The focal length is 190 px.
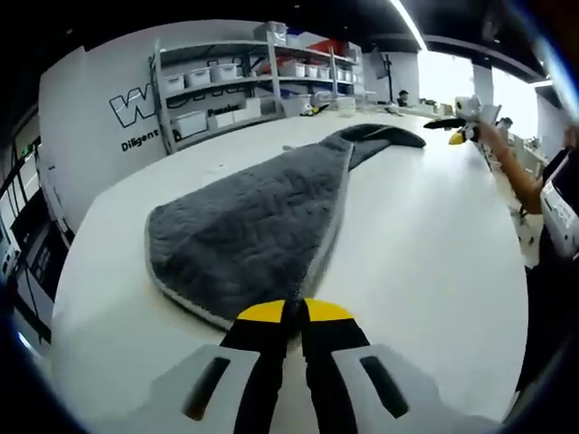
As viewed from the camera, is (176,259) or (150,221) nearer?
(176,259)

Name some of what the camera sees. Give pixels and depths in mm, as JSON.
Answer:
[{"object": "broad white table", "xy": [425, 244], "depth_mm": 158}, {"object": "grey quilted towel", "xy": [262, 226], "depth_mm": 200}]

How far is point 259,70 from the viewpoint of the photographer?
246.3 cm

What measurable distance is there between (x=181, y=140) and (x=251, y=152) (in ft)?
5.91

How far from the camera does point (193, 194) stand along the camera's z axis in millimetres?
302

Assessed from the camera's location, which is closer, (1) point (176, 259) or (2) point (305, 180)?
(1) point (176, 259)

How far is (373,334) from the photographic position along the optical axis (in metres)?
0.10

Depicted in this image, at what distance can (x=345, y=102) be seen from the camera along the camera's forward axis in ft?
3.34

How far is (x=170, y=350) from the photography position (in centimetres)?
9.6

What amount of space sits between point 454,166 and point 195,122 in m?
2.42

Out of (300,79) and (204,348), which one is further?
(300,79)

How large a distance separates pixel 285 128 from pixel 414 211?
0.74 metres

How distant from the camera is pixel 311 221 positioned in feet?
0.66

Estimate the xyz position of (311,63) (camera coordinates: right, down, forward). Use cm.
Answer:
(38.6, -318.7, 304.8)

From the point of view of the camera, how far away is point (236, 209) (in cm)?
21.1

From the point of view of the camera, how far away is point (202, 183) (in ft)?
1.17

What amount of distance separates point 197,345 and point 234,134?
0.97 meters

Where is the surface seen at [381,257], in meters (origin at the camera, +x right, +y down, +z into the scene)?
(0.079, 0.036, 0.158)
